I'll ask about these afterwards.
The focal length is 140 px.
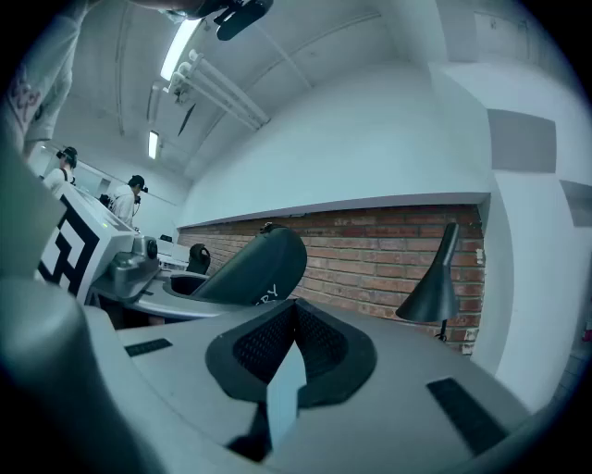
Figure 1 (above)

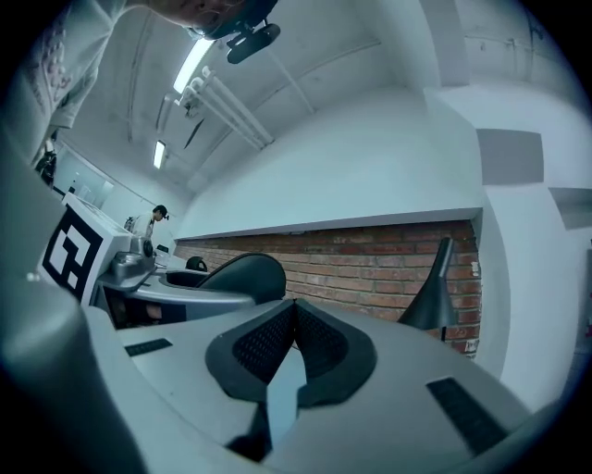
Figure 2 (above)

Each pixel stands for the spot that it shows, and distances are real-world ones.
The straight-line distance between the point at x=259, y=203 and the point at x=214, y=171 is 2.9m.
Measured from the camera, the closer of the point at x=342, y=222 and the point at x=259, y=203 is the point at x=342, y=222.
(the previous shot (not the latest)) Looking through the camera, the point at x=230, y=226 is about 1.6m away.
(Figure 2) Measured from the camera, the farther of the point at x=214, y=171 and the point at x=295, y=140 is the point at x=214, y=171.
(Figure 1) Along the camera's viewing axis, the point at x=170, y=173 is 3.6m out.
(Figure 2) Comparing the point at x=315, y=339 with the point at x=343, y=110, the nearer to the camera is the point at x=315, y=339.
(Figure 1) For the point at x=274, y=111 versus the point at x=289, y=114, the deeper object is the point at x=274, y=111.
